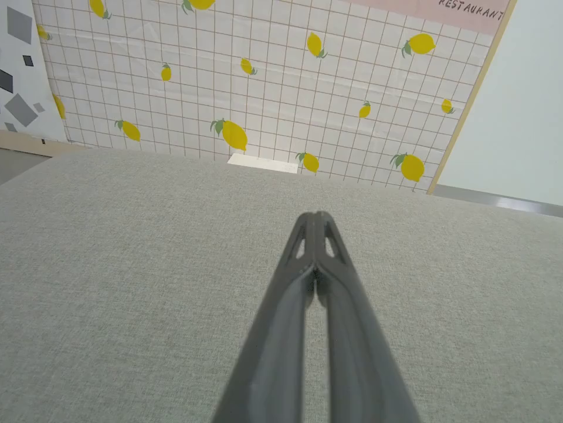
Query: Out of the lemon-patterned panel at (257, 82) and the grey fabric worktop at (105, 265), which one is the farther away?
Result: the lemon-patterned panel
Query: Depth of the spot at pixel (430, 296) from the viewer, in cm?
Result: 25.1 cm
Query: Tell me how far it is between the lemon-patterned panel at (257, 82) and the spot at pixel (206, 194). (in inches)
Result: 23.0 in
